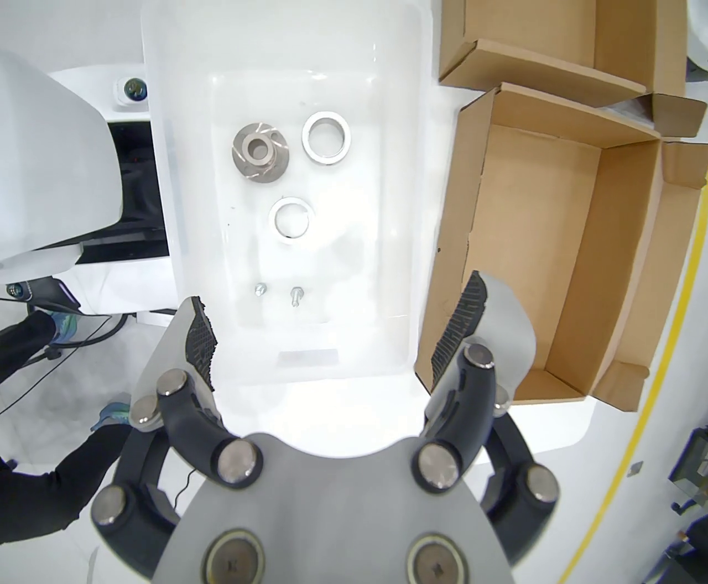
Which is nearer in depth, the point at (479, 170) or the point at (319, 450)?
the point at (479, 170)
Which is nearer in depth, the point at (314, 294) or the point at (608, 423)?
the point at (314, 294)
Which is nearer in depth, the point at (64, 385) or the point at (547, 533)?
the point at (64, 385)
